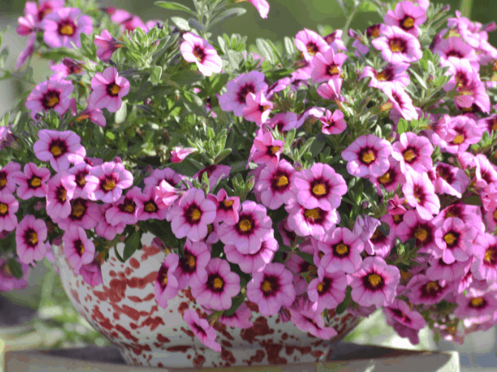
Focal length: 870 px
If you measured straight from point (205, 145) to the pink petunia flower at (319, 187) with a ruler, what would you get?
=> Estimated: 6.2 centimetres.
Give me the depth of the magenta flower at (166, 280).
=> 44.5 centimetres from the camera.
Work out how far the ceramic pot at (169, 329) is from the camera's viewpoint.
=> About 48.4 centimetres from the camera.
Find the depth of the pink petunia flower at (319, 187).
=> 42.4 centimetres or so.
